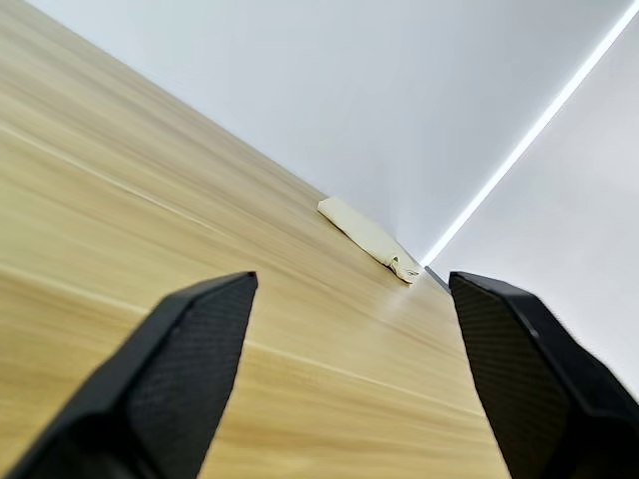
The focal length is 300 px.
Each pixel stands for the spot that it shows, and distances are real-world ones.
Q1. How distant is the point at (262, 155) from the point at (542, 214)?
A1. 0.678 metres

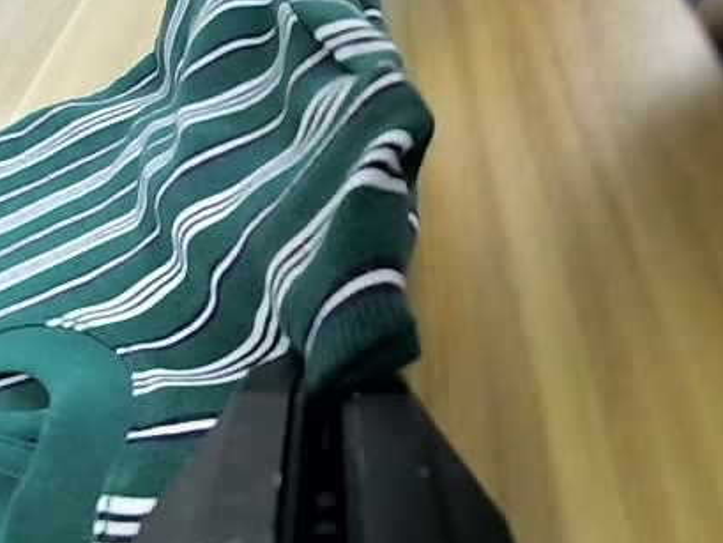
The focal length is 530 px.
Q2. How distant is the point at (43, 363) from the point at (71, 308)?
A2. 0.024 metres

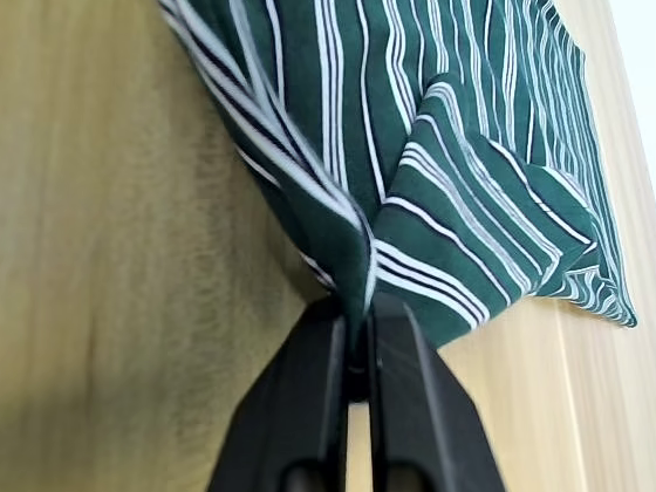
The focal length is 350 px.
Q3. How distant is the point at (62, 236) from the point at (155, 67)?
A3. 0.057 metres

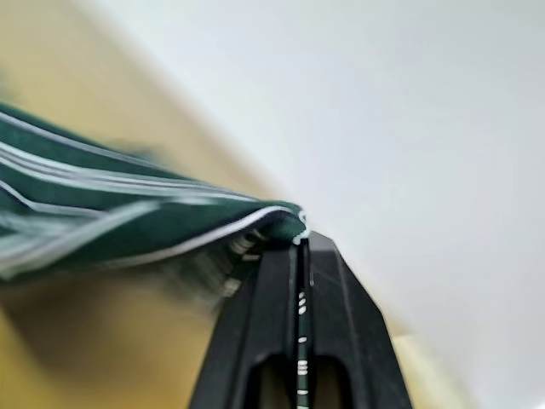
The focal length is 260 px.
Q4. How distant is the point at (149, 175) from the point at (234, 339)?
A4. 0.103 metres

